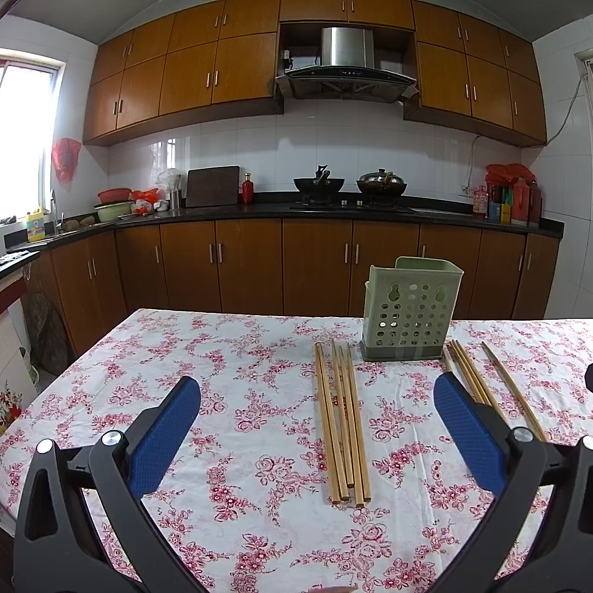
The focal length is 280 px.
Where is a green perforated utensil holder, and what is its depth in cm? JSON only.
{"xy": [410, 297], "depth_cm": 36.0}
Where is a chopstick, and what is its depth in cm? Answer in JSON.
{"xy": [340, 375], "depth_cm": 36.6}
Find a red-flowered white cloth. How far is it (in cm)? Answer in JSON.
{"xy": [241, 501], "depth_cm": 18.3}
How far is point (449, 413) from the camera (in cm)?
9.7
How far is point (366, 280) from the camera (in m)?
1.546
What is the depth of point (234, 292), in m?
1.574
